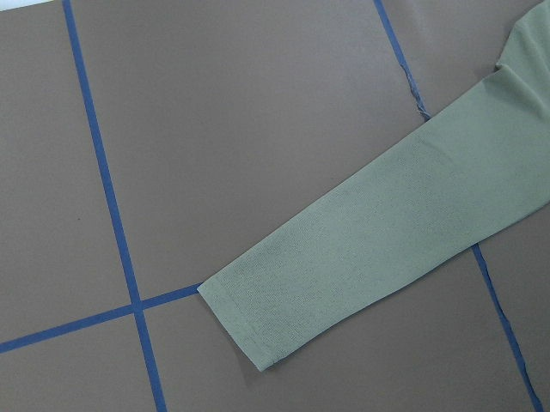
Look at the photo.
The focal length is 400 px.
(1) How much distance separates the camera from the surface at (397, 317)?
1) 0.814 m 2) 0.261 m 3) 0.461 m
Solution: 3)
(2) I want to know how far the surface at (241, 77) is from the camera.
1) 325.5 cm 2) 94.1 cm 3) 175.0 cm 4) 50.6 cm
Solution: 4)
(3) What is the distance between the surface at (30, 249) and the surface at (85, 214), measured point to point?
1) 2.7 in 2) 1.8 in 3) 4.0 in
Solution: 1)
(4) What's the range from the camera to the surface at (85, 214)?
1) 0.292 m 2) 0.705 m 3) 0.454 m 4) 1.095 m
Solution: 3)
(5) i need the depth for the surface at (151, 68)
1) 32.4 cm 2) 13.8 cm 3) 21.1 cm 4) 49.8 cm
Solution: 4)
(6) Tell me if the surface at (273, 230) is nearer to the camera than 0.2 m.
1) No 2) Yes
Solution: 1)
